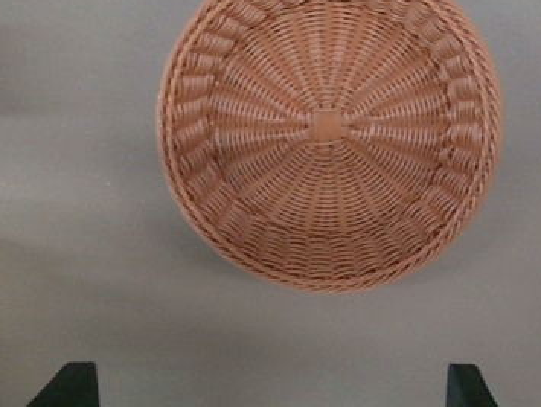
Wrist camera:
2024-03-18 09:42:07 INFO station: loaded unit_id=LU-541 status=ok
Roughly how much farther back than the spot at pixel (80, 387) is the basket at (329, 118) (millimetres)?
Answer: 392 millimetres.
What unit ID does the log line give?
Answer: LU-541
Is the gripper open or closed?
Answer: The gripper is open, with its two fingers far apart.
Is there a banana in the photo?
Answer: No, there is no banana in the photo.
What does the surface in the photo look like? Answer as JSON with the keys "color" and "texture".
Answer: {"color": "grey", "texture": "smooth"}
